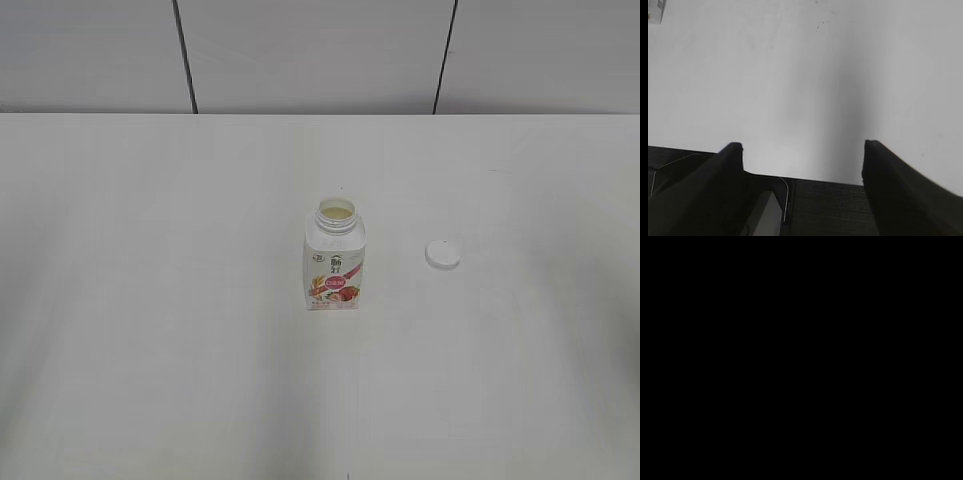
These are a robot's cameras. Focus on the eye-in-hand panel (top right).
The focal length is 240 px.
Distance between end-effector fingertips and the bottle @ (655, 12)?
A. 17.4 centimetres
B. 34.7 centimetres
B
